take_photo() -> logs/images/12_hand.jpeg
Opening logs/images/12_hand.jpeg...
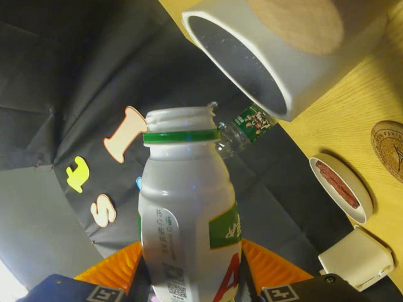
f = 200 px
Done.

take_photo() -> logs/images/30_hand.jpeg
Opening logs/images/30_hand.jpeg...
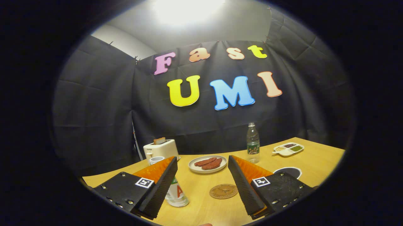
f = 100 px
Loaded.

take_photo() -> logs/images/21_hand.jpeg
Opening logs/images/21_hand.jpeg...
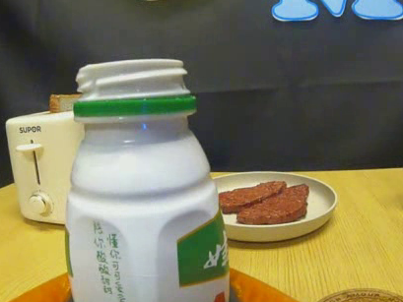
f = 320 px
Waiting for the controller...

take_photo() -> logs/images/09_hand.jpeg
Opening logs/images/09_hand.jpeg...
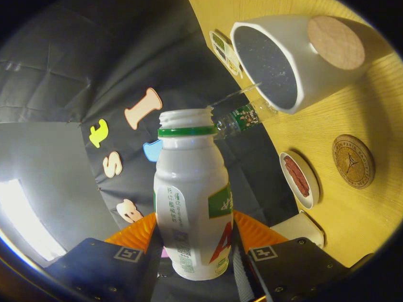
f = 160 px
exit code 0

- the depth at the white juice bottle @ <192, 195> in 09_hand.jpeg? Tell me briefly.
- That's 8.3 centimeters.
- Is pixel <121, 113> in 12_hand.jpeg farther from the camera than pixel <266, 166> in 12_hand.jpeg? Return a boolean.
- True
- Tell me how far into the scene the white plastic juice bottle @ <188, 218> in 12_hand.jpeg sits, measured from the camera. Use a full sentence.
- The camera is 8.1 centimeters from the white plastic juice bottle @ <188, 218> in 12_hand.jpeg.
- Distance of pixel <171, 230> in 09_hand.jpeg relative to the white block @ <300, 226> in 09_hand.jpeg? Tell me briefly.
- I get 47.9 centimeters.
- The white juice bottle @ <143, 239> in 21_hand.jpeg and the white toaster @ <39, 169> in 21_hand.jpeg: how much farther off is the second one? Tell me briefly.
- My estimate is 25.5 centimeters.
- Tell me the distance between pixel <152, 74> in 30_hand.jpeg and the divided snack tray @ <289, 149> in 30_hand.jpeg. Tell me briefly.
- Just about 140.7 centimeters.
